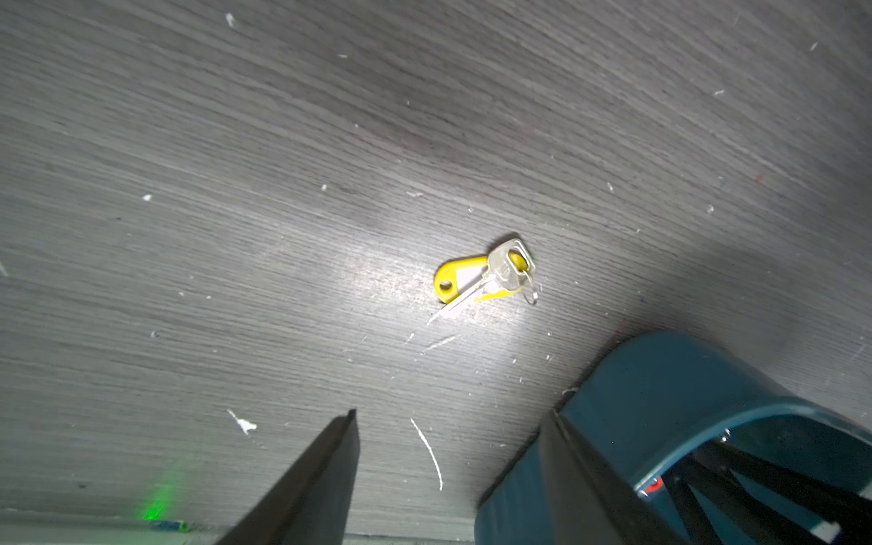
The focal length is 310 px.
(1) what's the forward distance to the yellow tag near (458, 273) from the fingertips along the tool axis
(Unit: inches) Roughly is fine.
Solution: 3 inches.
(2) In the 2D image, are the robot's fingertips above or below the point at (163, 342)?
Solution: Below.
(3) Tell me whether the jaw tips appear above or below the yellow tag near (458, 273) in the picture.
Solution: Below.
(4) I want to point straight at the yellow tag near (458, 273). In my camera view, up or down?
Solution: Up.
